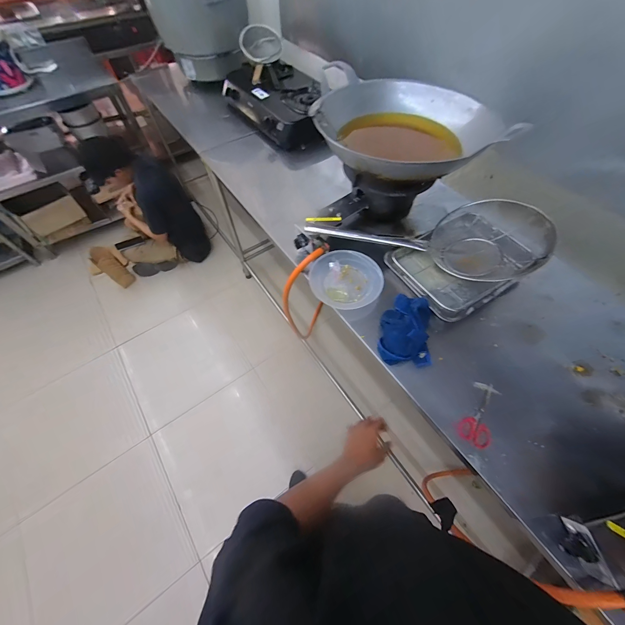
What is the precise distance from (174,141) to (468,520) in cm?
307.8

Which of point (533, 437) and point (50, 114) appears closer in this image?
point (533, 437)

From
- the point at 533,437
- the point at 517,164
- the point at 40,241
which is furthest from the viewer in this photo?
the point at 40,241

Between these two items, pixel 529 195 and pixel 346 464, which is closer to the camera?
pixel 346 464

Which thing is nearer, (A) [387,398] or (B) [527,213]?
(B) [527,213]

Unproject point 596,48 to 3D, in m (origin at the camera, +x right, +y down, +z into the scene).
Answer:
(0.653, -0.607, 0.618)

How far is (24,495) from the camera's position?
1338mm

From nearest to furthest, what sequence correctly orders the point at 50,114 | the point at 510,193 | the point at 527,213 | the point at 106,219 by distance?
the point at 527,213, the point at 510,193, the point at 50,114, the point at 106,219

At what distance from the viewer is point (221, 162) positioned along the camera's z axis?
4.379 ft

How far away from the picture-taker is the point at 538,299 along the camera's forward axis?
0.79 m

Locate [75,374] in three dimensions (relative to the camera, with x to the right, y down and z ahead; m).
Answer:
(-1.396, 0.363, 1.584)

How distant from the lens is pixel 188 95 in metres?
1.60

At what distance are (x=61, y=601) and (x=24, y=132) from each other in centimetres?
261.2

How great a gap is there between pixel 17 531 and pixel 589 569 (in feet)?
6.87

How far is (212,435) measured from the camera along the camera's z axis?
1643 millimetres

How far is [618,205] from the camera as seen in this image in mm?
857

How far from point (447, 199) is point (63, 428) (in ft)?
7.44

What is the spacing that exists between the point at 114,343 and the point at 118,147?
1.31 meters

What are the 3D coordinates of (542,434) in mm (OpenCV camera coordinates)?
(520, 277, 609)

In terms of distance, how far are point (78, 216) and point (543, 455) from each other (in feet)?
9.17

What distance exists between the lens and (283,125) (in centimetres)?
112.4

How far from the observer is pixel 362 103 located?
86.4 cm

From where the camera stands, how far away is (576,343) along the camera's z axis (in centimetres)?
72.3
